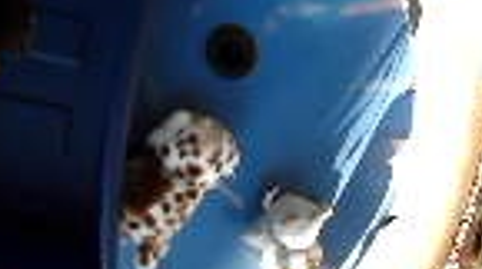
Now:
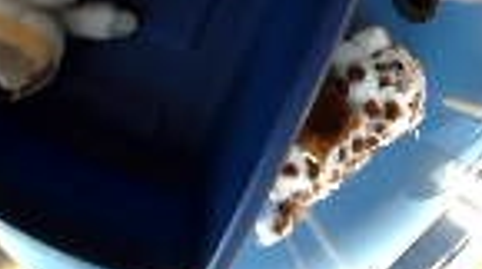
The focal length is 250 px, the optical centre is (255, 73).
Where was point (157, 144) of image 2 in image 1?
[66, 222]
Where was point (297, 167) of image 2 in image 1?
[137, 222]
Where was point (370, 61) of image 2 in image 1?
[174, 139]
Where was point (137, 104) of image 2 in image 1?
[44, 199]
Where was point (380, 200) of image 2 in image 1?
[257, 218]
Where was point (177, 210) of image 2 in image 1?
[89, 262]
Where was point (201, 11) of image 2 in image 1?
[63, 127]
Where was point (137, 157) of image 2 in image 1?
[57, 233]
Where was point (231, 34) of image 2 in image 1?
[88, 138]
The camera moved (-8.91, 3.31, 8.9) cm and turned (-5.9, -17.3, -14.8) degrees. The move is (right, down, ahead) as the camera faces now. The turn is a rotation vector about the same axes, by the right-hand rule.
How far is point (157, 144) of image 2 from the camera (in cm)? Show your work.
Match in image 1: (66, 222)
Lens distortion: too large to triangulate
Depth by eye ≈ 18.2 cm
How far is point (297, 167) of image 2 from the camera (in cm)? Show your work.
Match in image 1: (137, 222)
Lens distortion: too large to triangulate
Depth by eye ≈ 13.2 cm
